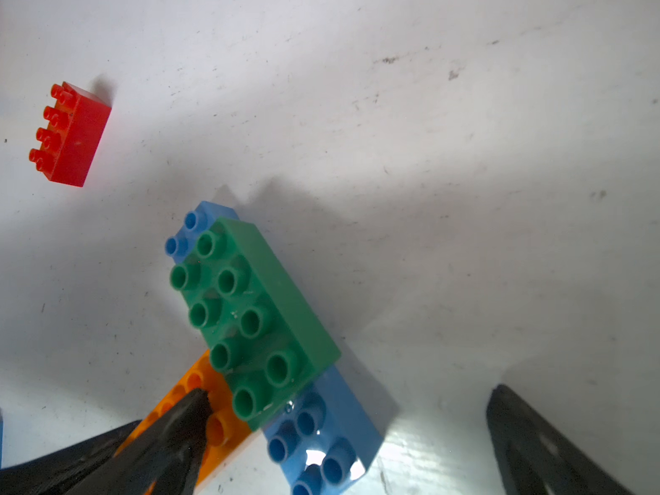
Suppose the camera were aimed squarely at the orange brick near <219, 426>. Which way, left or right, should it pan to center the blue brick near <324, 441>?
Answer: right
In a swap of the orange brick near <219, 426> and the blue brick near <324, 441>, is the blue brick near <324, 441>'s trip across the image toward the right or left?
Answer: left
